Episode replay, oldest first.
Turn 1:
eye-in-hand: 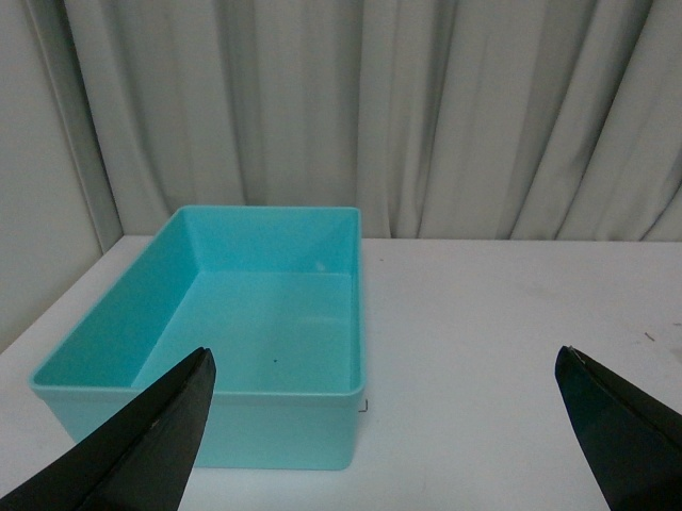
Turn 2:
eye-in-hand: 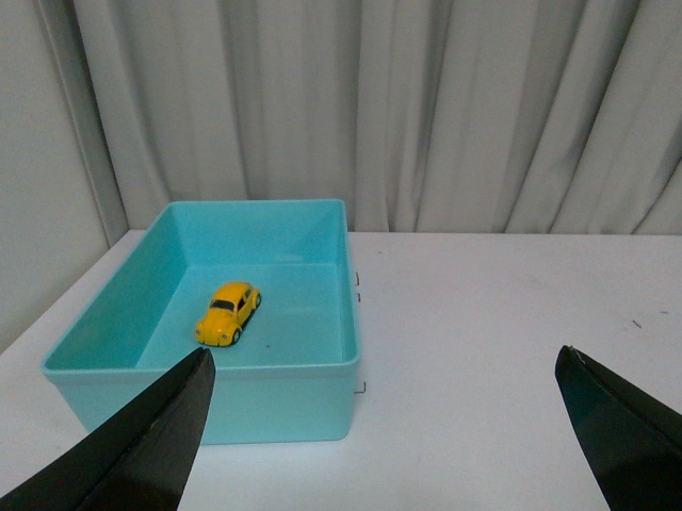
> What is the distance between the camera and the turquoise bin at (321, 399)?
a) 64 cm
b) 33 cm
b) 33 cm
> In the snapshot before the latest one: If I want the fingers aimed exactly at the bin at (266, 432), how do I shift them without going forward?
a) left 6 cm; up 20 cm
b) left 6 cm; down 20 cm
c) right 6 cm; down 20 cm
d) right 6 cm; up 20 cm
b) left 6 cm; down 20 cm
